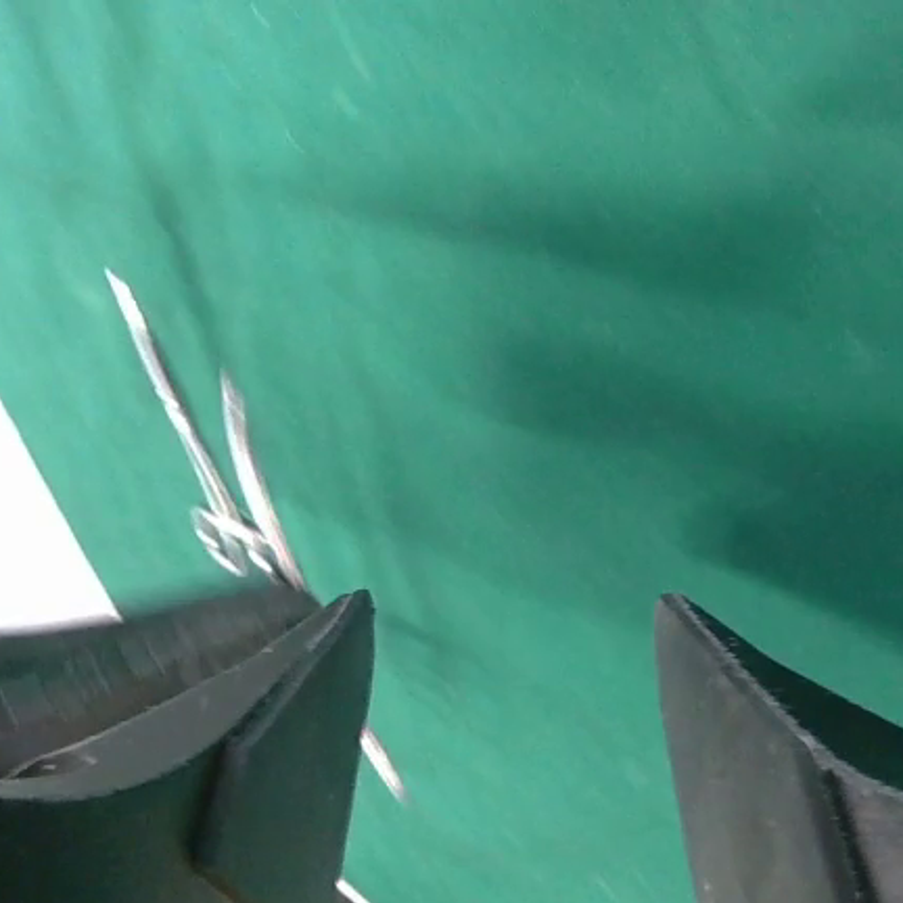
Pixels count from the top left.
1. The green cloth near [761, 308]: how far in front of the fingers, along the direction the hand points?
2.0 cm
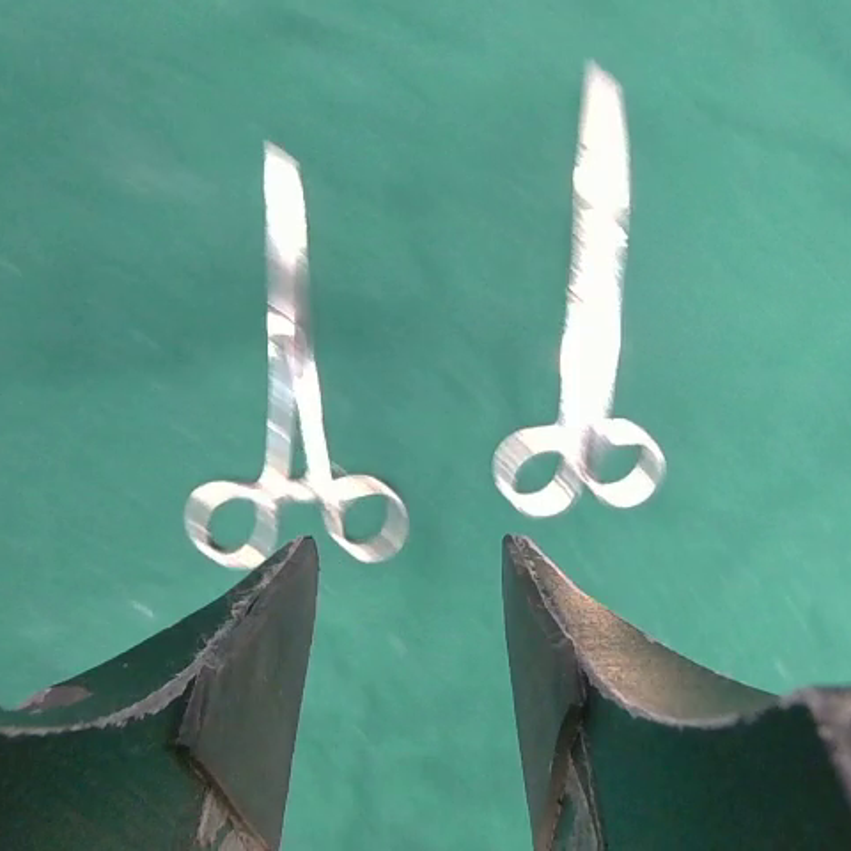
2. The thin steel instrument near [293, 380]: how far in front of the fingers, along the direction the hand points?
6.7 cm
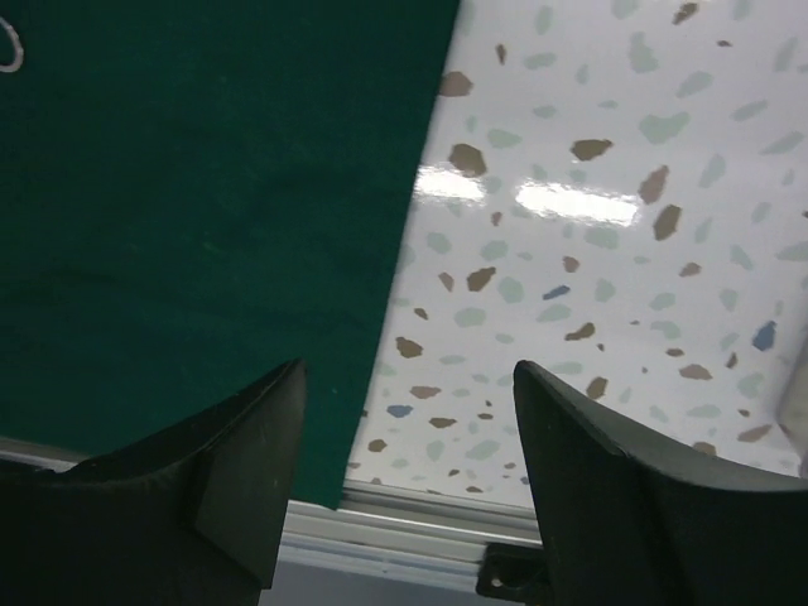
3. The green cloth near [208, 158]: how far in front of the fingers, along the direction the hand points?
15.5 cm
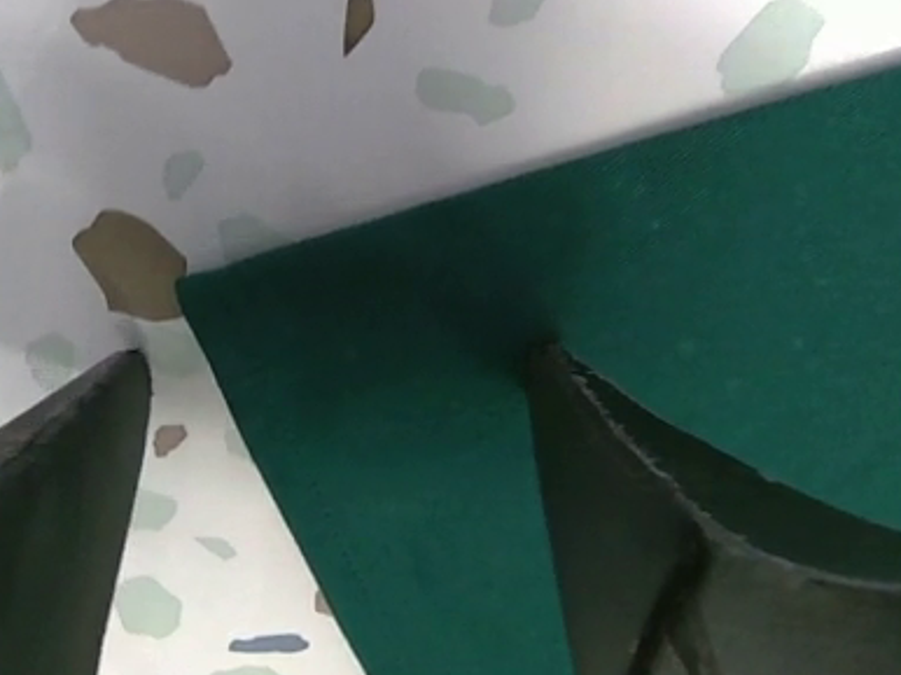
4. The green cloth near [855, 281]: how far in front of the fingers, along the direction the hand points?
0.6 cm
